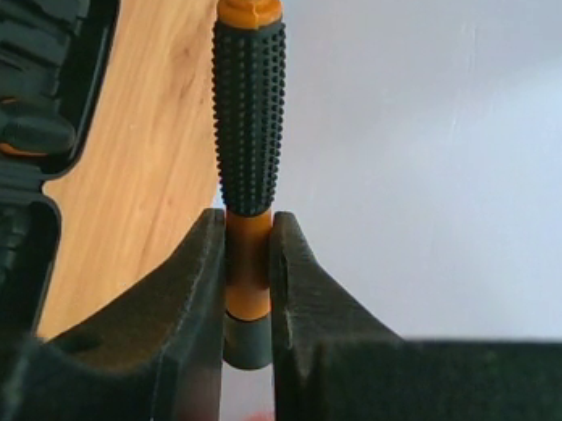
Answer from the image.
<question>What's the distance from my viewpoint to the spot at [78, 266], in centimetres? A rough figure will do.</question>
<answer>49</answer>
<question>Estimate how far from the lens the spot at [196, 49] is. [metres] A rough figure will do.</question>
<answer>0.58</answer>
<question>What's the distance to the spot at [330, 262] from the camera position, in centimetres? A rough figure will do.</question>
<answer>68</answer>
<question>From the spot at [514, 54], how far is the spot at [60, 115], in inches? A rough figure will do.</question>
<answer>19</answer>
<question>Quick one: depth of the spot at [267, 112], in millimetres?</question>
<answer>112</answer>
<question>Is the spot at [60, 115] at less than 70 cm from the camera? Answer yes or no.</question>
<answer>yes</answer>
